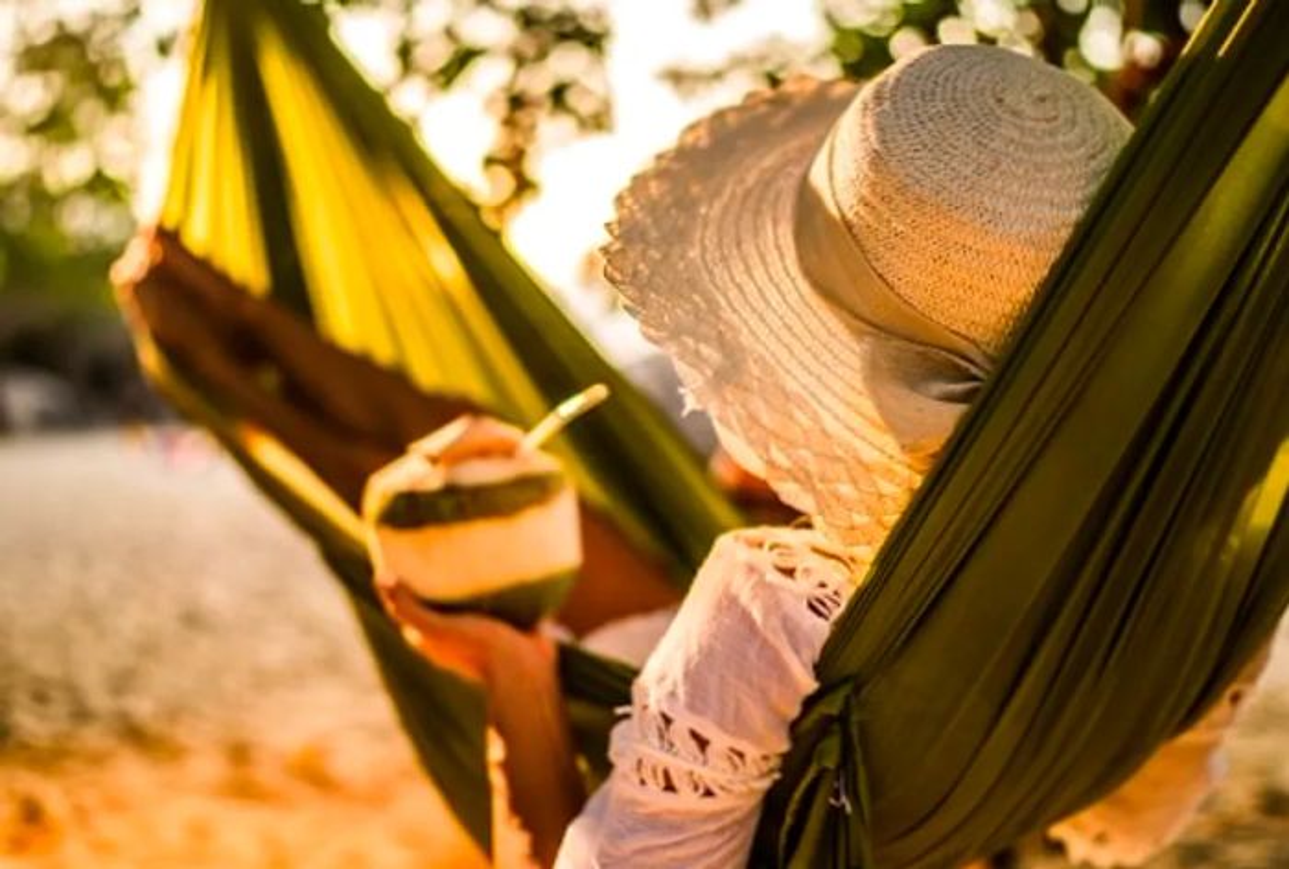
How far is the coconut drink @ (479, 523) located from the straw hat @ (859, 260) (m)? Digits only.
=> 0.38
teleop here, will the coconut drink @ (479, 523) fit between the pads at 0.08m open?
=> no
Camera-to-straw hat @ (859, 260) range (m)? Digits only.
=> 1.65
